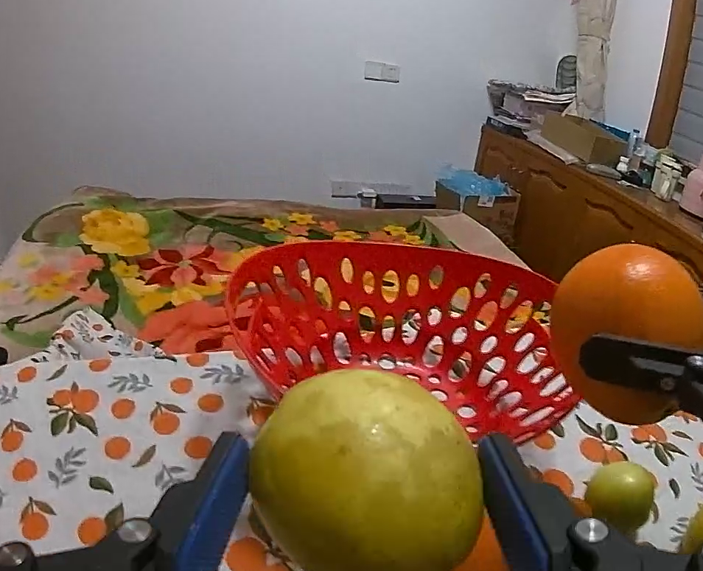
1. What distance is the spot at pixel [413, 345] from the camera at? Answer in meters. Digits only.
0.396
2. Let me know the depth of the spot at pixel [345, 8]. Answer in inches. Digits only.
70.4
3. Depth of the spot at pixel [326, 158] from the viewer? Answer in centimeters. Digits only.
216.6
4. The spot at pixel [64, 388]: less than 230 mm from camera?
nope
